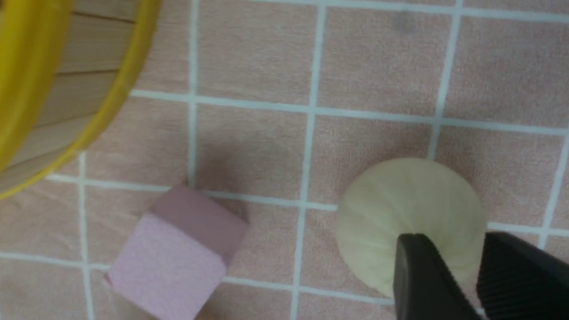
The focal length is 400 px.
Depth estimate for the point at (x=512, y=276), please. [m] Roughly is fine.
Roughly 0.10 m.
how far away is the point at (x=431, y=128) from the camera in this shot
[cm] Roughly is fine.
Around 17 cm.
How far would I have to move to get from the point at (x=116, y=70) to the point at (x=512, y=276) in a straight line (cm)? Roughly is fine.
Just about 16 cm.
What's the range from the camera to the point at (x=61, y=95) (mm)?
About 141 mm.
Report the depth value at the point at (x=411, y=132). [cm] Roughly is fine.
The depth is 17 cm.
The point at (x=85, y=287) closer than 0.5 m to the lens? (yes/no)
yes
